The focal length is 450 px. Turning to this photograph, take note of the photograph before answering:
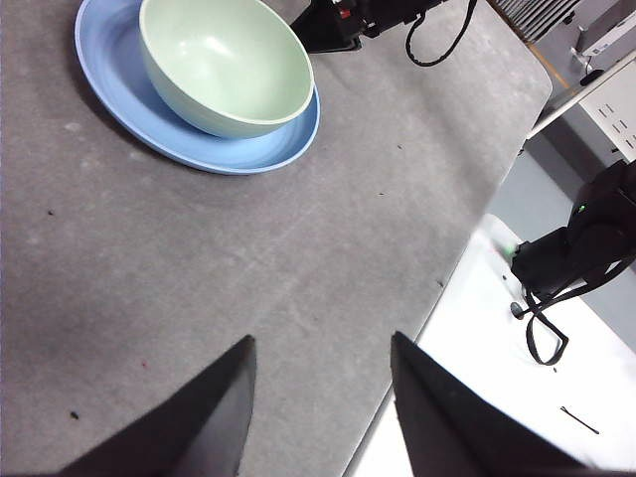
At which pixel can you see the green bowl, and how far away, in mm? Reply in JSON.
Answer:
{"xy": [225, 64], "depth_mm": 414}

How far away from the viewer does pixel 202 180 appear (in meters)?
0.352

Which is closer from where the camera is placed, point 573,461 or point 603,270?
point 573,461

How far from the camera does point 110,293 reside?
0.921 ft

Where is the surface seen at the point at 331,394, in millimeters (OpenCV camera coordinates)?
(4, 114, 332)

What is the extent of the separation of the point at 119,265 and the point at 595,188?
1.374 ft

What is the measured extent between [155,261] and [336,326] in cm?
14.5

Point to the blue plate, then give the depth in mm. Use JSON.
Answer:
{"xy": [258, 148], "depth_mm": 389}

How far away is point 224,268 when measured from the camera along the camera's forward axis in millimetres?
329

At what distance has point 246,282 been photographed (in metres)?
0.334

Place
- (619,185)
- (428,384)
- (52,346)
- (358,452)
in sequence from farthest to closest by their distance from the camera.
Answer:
(619,185)
(358,452)
(52,346)
(428,384)

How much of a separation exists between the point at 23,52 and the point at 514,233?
0.519 metres

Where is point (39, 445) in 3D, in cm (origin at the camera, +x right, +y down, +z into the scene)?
(-14.7, 10.6, 23.1)

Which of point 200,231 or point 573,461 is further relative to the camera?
point 200,231

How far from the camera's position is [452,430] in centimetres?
7.7

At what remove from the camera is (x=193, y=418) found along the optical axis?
0.265ft

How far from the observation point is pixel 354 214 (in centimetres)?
42.3

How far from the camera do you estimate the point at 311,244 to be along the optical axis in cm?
38.1

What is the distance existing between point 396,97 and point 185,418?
518 millimetres
